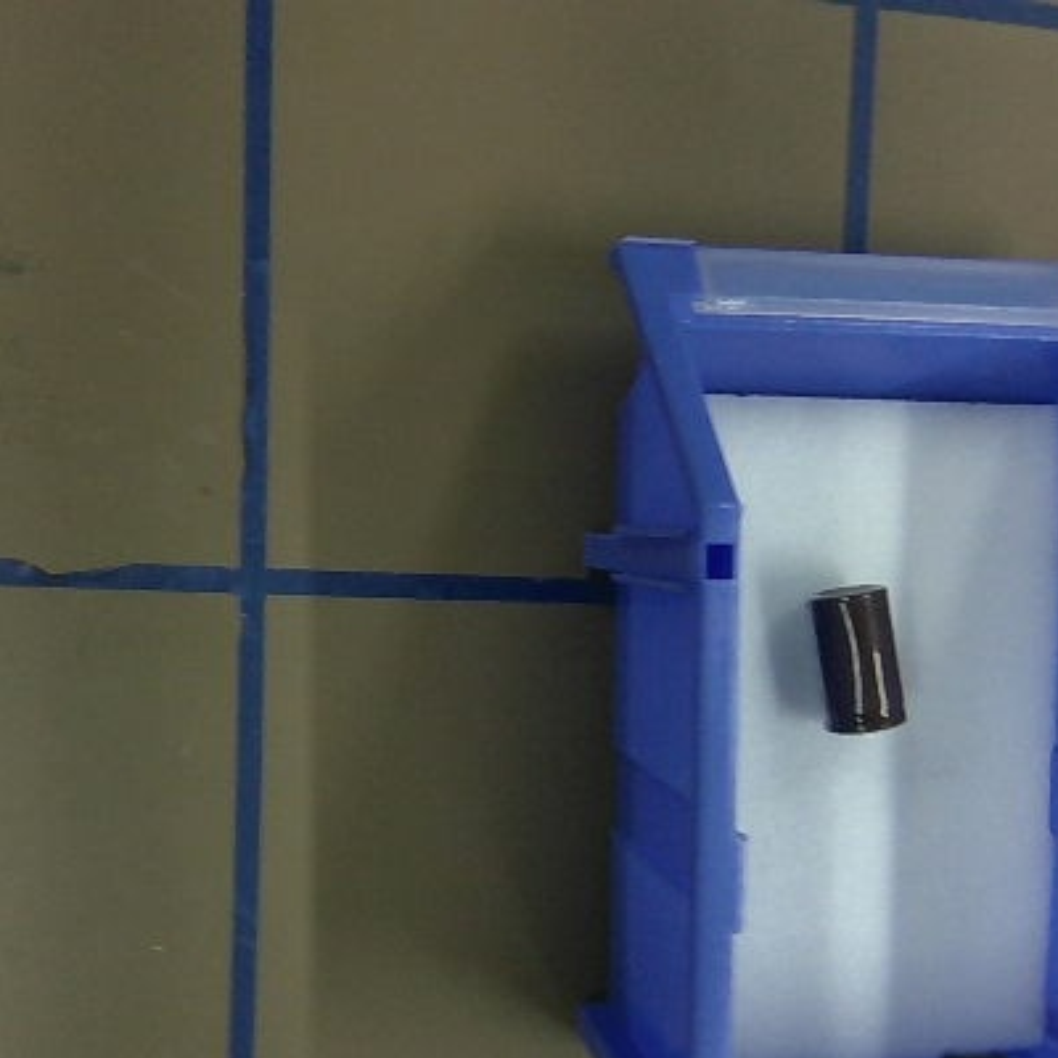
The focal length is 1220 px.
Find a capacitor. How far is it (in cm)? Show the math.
Pixel: (855, 614)
Edge pixels: (846, 585), (869, 732)
Span in pixels = sqrt((869 - 846)^2 + (732 - 585)^2) = 149 px
True span ≈ 5.5 cm
Distance = focal length * true span / span in pixels = 1220 * 5.5 / 149 = 45.0 cm
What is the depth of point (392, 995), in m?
0.485
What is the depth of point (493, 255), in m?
0.465
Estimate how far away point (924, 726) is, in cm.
49.1
